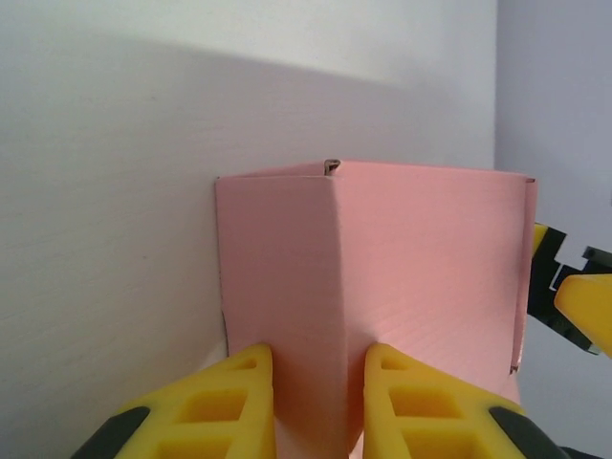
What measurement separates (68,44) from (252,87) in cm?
5.2

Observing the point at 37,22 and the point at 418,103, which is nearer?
the point at 37,22

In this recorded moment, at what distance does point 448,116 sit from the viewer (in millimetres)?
322

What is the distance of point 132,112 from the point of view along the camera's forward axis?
7.9cm

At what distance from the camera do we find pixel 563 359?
2.034 ft

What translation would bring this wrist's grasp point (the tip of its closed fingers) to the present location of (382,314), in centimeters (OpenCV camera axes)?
(1.8, -1.4, 0.0)

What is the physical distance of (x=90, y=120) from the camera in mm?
72

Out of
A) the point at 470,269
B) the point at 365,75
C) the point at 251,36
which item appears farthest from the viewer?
the point at 365,75

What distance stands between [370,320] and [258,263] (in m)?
0.030

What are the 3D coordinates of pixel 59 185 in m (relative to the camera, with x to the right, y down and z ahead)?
(-0.045, -0.008, 0.068)

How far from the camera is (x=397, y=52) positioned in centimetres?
21.0

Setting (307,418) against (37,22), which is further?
(307,418)

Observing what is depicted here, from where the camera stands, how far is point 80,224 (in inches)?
2.83

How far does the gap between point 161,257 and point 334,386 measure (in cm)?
4.9

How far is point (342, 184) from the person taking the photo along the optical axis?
0.078 meters

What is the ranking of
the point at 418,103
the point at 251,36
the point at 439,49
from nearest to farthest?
the point at 251,36 < the point at 418,103 < the point at 439,49

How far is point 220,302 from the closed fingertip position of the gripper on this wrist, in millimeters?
31

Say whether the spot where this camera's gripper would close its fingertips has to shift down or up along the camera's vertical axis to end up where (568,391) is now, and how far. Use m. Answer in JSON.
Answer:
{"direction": "down", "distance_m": 0.237}

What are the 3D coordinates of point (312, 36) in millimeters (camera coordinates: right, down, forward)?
(3, -70, 136)

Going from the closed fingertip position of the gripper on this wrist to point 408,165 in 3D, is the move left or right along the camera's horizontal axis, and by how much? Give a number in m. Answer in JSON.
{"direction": "right", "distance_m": 0.026}

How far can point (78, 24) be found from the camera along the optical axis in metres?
0.069

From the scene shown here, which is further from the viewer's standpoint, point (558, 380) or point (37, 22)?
point (558, 380)

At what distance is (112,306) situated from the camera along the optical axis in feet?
0.256

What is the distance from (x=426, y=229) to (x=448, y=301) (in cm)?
3.3

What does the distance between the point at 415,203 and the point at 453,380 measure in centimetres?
5.0

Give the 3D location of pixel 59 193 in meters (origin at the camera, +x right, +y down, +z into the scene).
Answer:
(-0.045, -0.007, 0.068)

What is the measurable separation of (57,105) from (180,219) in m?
0.035
